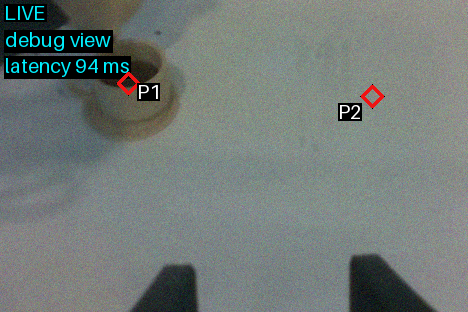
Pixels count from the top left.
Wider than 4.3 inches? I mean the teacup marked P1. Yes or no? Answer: no
